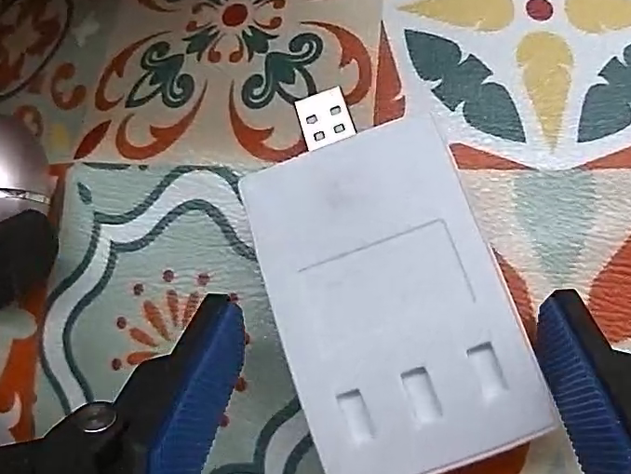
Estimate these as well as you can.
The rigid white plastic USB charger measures 0.047 m across.
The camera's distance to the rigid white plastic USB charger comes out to 0.108 m.
